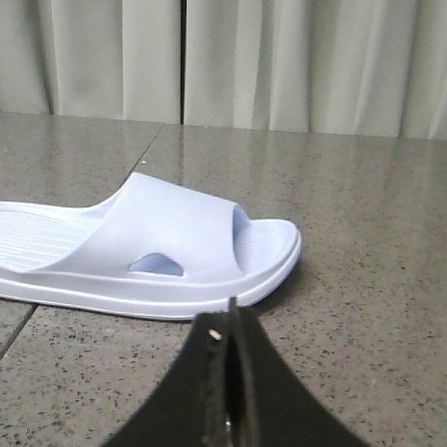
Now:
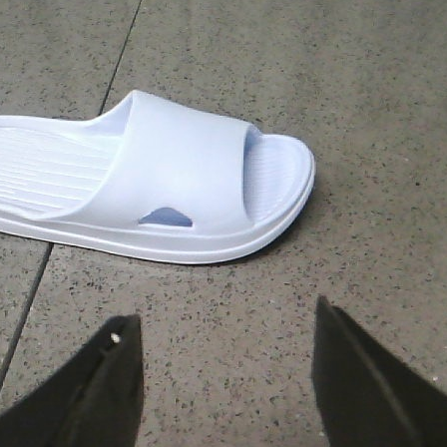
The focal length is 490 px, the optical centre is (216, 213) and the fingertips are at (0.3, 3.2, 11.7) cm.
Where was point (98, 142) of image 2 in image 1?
[93, 224]
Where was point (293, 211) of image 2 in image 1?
[283, 267]
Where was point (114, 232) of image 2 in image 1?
[102, 283]
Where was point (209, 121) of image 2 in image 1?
[199, 196]
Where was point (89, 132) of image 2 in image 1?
[85, 216]
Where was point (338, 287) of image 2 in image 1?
[337, 341]
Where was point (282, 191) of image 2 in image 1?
[272, 254]
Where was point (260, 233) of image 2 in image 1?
[252, 285]
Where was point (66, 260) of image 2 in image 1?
[49, 318]
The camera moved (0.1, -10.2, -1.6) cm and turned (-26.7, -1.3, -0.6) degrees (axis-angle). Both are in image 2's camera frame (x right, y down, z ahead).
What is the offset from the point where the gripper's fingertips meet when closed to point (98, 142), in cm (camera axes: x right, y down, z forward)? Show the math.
Match in image 1: (93, 224)
Lens distortion: small
With the camera's turn undone = (93, 224) rotated by (26.7, 1.3, 0.6) degrees = (94, -21)
Parallax in y = -21 - 142 = -163 px
Pixels from centre = -21 - 213 = -234 px
Depth = (focal length · move down - pixels from centre · move ahead) / parallax = (490 · (-10.2) - (-234) · (-1.6)) / (-163) = (-4998 - 374.4) / (-163) = -5372.4 / (-163) = 33.0 cm
Right of the camera = (x - centre x) · depth / focal length = (98 - 216) · 33.0 / 490 = -7.9 cm
Down from the camera = (y - centre y) · depth / focal length = (142 - 213) · 33.0 / 490 = -4.8 cm
Offset = (right, down, depth) - fingertips = (-7.9, -4.8, 33.0) - (0.3, 3.2, 11.7) = (-8.2, -8.0, 21.3) cm
Between the fingers? no
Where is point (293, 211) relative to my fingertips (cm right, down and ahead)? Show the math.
Match in image 1: (283, 267)
Lens distortion: small
With the camera's turn undone = (283, 267) rotated by (26.7, 1.3, 0.6) degrees = (300, 31)
Parallax in y = 31 - 211 = -180 px
Pixels from centre = 31 - 213 = -182 px
Depth = (focal length · move down - pixels from centre · move ahead) / parallax = (490 · (-10.2) - (-182) · (-1.6)) / (-180) = (-4998 - 291.2) / (-180) = -5289.2 / (-180) = 29.4 cm
Right of the camera = (x - centre x) · depth / focal length = (293 - 216) · 29.4 / 490 = 4.6 cm
Down from the camera = (y - centre y) · depth / focal length = (211 - 213) · 29.4 / 490 = -0.1 cm
Offset = (right, down, depth) - fingertips = (4.6, -0.1, 29.4) - (0.3, 3.2, 11.7) = (4.3, -3.3, 17.7) cm
Between the fingers? no
